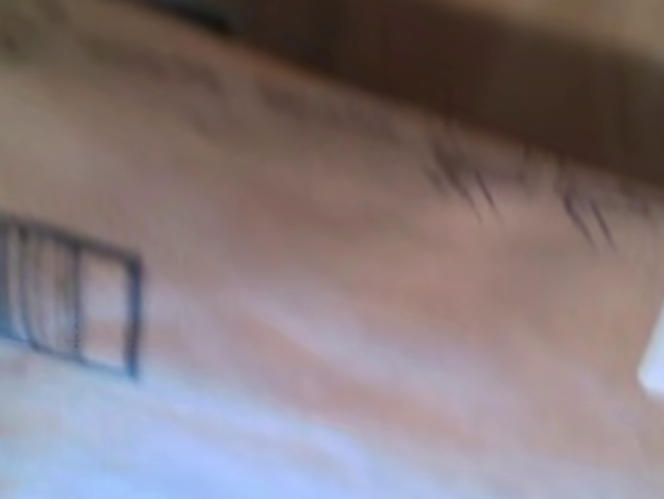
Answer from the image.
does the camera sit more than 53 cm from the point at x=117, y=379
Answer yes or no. No
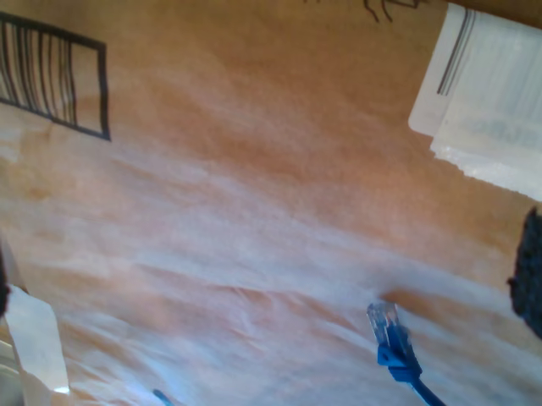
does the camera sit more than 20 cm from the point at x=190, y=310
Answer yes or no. Yes
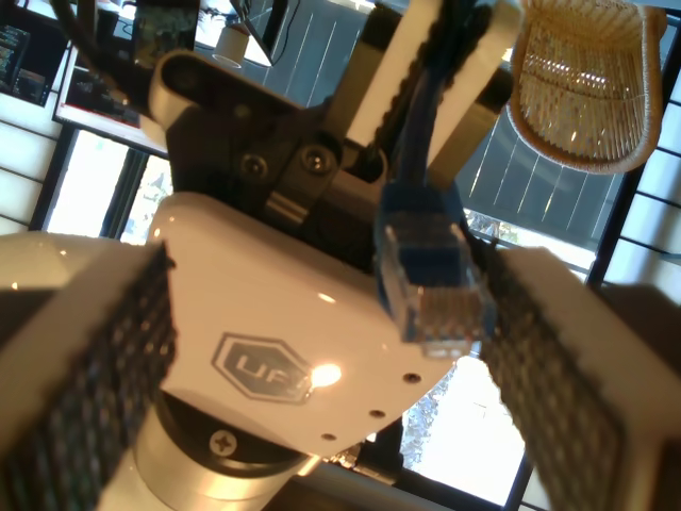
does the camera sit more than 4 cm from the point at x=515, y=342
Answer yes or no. Yes
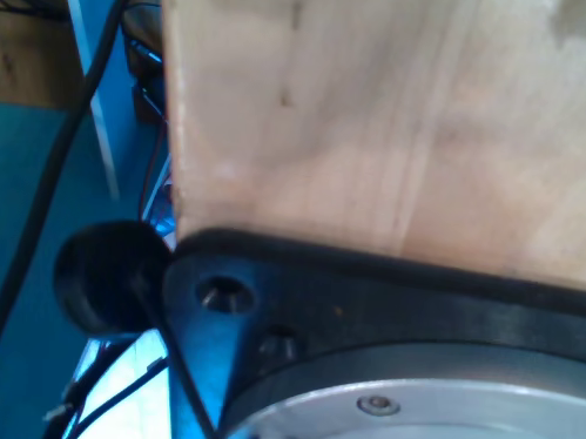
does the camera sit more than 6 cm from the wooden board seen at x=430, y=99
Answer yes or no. Yes
